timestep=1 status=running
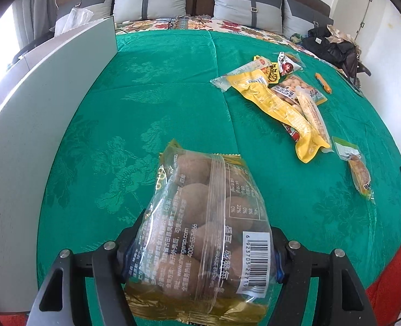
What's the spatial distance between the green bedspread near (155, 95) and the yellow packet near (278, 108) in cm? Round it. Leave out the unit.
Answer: 17
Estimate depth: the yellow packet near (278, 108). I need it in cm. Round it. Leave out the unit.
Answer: 20
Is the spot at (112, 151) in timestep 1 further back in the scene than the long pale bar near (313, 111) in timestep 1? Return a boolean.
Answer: False
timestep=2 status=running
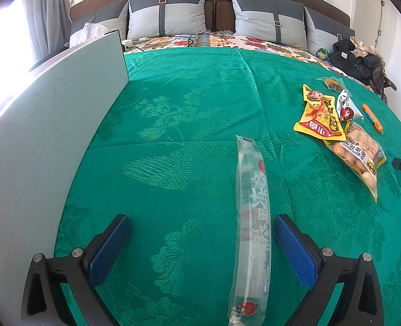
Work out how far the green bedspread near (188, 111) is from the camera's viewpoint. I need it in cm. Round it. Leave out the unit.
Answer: 19
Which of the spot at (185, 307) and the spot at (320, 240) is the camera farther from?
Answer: spot at (320, 240)
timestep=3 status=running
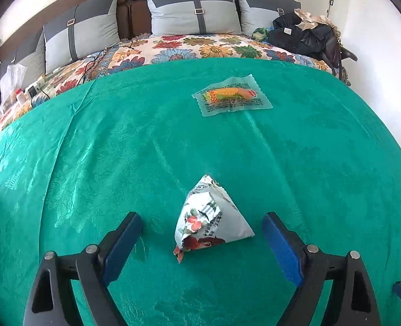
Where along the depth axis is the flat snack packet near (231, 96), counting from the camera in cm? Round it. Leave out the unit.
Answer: 19
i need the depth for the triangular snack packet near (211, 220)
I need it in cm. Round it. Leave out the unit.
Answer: 8
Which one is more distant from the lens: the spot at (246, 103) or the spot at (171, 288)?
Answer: spot at (246, 103)
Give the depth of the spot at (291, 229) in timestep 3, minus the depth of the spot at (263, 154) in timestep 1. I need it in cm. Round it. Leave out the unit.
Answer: -7
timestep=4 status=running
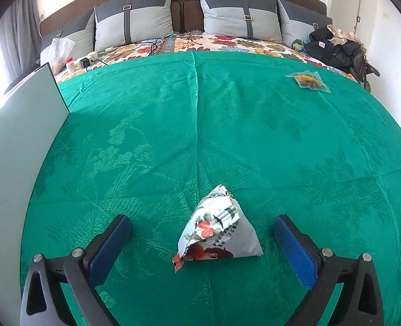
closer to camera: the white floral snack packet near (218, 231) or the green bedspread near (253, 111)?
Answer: white floral snack packet
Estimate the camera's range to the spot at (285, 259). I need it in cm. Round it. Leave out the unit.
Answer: 9
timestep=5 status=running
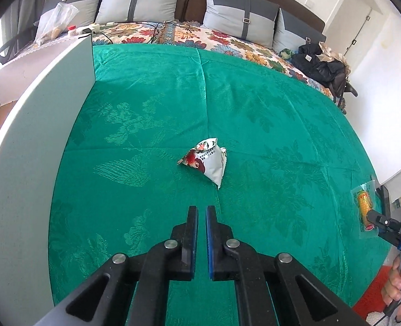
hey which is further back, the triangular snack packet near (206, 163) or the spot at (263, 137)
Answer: spot at (263, 137)
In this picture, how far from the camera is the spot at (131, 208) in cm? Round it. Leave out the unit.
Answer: 16
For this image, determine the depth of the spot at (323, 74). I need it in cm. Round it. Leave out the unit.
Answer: 92
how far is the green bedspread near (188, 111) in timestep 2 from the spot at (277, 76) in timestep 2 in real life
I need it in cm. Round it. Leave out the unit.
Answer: 21
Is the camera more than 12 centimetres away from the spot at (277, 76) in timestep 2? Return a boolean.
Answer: True
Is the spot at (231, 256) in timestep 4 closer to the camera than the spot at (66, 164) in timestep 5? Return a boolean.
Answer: True
